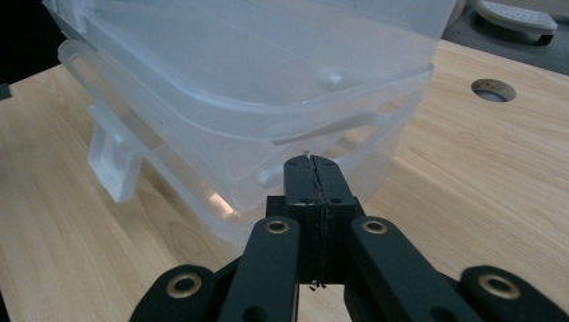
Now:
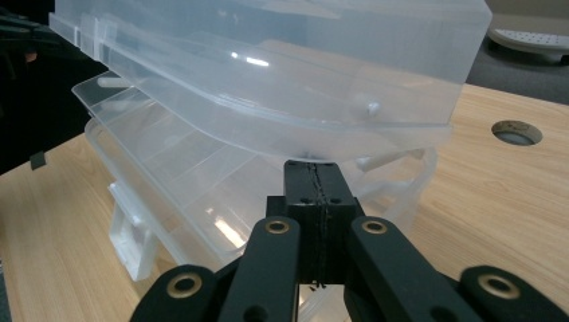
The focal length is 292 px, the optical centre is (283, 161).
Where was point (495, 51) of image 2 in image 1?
[480, 26]
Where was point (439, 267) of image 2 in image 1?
[411, 203]
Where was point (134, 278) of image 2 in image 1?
[117, 200]
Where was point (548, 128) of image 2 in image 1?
[522, 87]
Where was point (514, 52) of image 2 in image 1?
[497, 29]
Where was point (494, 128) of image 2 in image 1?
[473, 85]
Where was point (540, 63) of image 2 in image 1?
[519, 41]
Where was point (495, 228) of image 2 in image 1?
[465, 172]
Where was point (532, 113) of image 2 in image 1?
[509, 73]
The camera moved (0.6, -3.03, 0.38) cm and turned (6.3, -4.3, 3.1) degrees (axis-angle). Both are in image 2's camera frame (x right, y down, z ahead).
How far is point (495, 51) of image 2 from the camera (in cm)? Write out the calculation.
In image 1: (480, 26)
Lens distortion: small
With the camera's turn undone = (480, 26) rotated by (-6.3, 4.3, -3.1) degrees = (496, 46)
Shift in y = 46 - 51 = -5 px, too small to triangulate
Depth by eye ≈ 157.1 cm
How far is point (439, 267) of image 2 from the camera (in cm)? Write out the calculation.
In image 1: (411, 203)
Lens distortion: small
With the camera's turn undone = (411, 203) rotated by (-6.3, 4.3, -3.1) degrees = (444, 231)
Shift in y = 231 - 267 = -36 px
Pixels from centre = 231 - 161 = 70 px
Depth = (focal length · move down - pixels from centre · move ahead) / shift = (292 · (-3.03) - 70 · 0.38) / (-36) = (-884.76 - 26.6) / (-36) = -911.36 / (-36) = 25.3 cm
